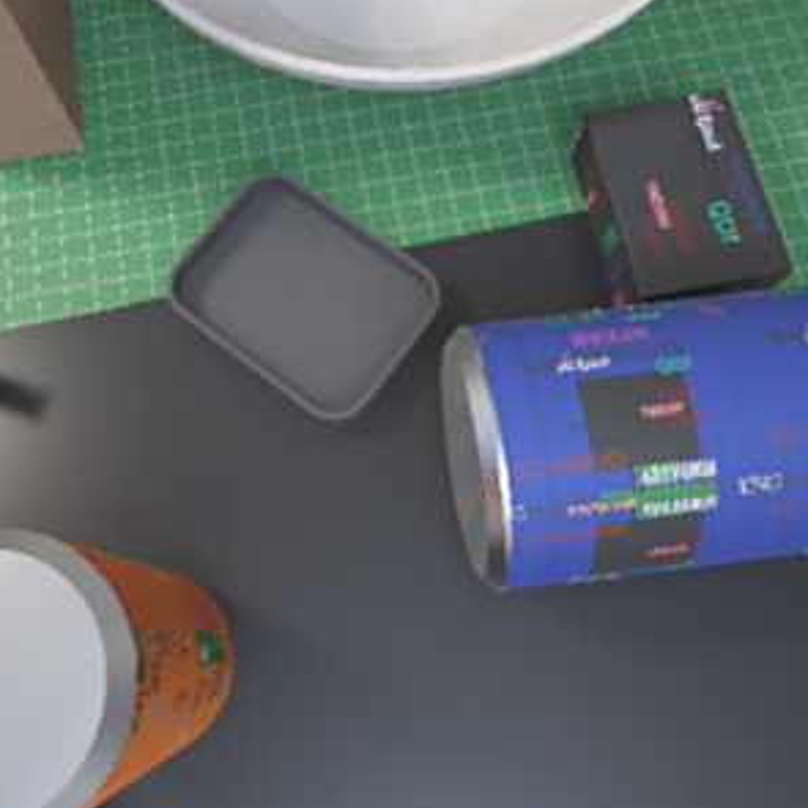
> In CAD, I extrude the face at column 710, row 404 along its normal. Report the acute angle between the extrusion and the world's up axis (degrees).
0
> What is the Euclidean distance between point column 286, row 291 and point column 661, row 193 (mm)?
128
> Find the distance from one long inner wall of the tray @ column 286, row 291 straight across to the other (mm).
58
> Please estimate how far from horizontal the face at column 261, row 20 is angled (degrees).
41
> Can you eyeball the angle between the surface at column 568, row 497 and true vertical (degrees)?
61
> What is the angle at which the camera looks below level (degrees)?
76
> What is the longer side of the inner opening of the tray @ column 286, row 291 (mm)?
77
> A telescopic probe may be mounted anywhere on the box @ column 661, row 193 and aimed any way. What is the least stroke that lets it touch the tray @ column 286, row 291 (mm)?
60
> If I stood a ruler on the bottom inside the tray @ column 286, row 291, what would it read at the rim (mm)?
11
